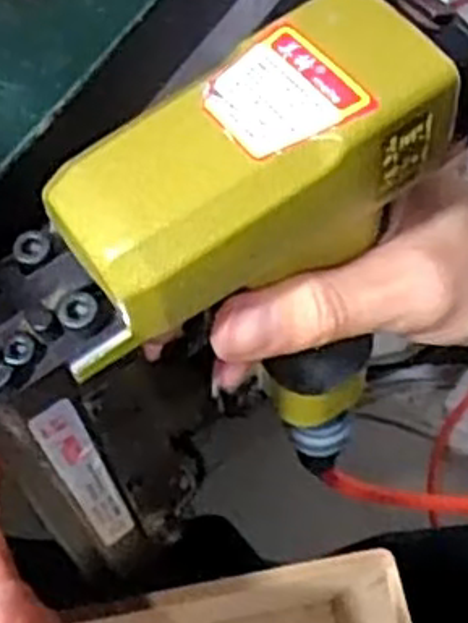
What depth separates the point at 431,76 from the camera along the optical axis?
0.671 feet

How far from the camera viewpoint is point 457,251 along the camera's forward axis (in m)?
0.262

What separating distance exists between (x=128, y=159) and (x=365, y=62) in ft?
0.180

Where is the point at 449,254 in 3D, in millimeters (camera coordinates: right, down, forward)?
(57, -15, 260)

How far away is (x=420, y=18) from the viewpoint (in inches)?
8.31

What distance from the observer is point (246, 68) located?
205mm

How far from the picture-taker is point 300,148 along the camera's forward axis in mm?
198

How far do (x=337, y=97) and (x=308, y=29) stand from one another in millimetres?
19

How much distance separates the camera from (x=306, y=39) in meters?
0.208

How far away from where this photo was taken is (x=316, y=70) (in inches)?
8.06

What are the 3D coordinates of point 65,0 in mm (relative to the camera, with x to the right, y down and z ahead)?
(-47, -87, 264)

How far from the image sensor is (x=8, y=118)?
0.248m

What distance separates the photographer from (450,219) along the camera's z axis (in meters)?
0.265

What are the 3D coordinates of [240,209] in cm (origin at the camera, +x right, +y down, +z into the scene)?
(0.1, -2.1, 19.5)
